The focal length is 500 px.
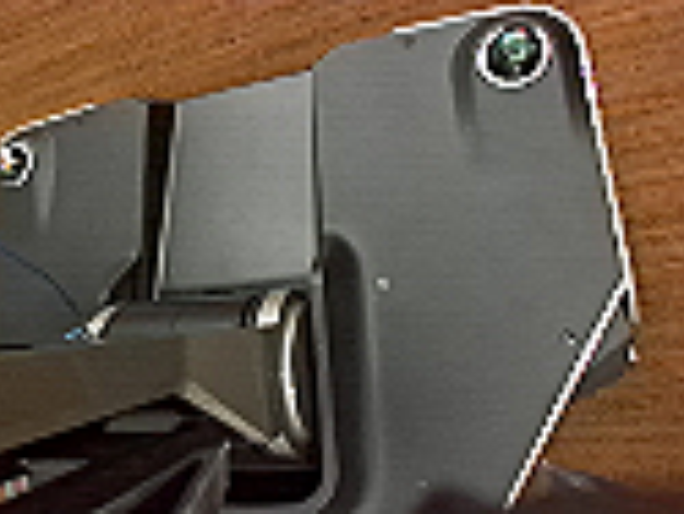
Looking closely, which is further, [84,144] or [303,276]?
[84,144]

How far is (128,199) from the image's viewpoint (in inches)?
19.87

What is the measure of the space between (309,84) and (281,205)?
0.14m

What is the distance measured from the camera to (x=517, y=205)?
407 millimetres

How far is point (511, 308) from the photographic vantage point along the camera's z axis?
15.57 inches

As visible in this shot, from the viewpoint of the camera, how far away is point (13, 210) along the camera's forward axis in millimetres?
543

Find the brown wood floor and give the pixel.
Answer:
(13,62)

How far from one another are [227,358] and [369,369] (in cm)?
14.9

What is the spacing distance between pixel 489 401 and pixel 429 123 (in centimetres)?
23.6

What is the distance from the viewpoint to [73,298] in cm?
49.7

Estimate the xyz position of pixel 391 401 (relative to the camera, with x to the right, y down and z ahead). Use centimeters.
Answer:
(3.8, 11.6, 39.7)

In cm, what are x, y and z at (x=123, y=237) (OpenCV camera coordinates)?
(-22.6, -2.0, 49.6)

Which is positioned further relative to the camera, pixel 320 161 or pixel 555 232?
pixel 320 161

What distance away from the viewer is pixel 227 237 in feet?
1.62

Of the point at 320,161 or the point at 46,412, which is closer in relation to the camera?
the point at 46,412

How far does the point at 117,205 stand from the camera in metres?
0.51

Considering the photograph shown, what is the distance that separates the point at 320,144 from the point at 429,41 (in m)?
0.13

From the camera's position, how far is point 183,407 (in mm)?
259
